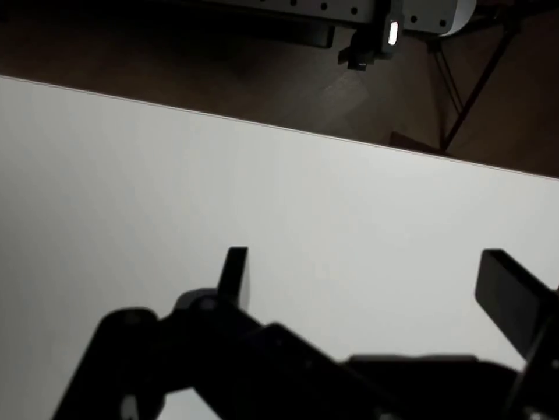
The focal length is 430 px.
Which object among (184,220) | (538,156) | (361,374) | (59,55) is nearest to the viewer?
(361,374)

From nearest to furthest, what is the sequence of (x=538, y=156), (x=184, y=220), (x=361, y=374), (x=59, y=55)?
1. (x=361, y=374)
2. (x=184, y=220)
3. (x=59, y=55)
4. (x=538, y=156)

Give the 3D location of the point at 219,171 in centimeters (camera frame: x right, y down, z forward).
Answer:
(-7.1, -4.5, 50.3)

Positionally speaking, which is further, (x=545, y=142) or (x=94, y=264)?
(x=545, y=142)

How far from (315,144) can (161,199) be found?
19.4 centimetres

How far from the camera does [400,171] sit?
1.676 ft

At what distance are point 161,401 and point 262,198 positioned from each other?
0.407 meters

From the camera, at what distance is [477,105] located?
1.404 meters

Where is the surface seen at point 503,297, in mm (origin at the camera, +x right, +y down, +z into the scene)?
(75, 29, 141)

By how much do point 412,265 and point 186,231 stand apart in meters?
0.289

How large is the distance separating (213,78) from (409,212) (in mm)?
942

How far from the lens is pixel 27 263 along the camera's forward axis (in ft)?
1.726

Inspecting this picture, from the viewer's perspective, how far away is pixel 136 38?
4.124 ft

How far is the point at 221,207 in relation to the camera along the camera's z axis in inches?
20.29

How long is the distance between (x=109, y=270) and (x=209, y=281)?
0.407ft

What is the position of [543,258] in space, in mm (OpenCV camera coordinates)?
(346, 63, 554)

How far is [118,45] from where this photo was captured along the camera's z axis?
125.9 cm

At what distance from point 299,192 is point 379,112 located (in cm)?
93.4

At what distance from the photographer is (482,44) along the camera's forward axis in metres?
1.336

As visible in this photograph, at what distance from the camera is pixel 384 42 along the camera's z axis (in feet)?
1.476

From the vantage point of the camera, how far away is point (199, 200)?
512mm

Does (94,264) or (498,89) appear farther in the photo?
(498,89)

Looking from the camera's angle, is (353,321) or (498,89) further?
(498,89)
